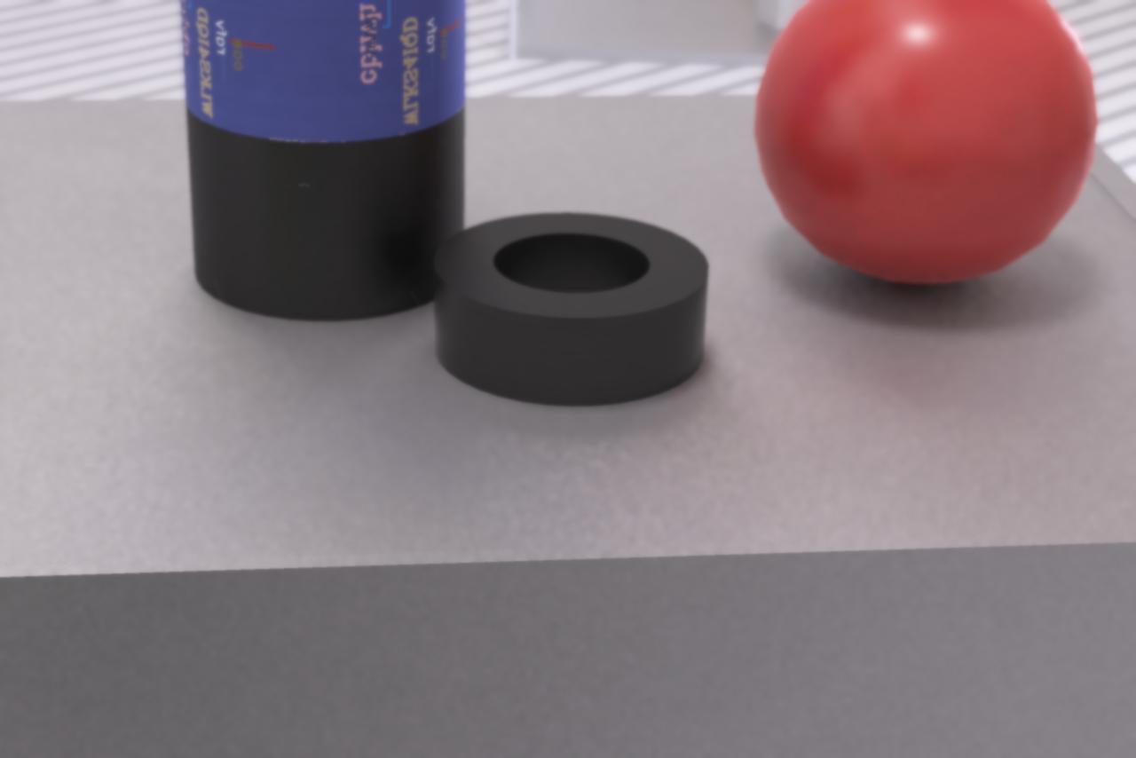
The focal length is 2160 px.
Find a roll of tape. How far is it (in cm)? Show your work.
Location: (570, 329)
Endpoints: (434, 309), (706, 309)
Apparent size = 706 - 434 = 272 px
Real size ~ 5.4 cm
Distance = focal length * real size / apparent size = 2160 * 5.4 / 272 = 42.9 cm
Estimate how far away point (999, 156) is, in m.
0.44
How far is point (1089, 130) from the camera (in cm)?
45.9
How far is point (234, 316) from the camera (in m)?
0.46
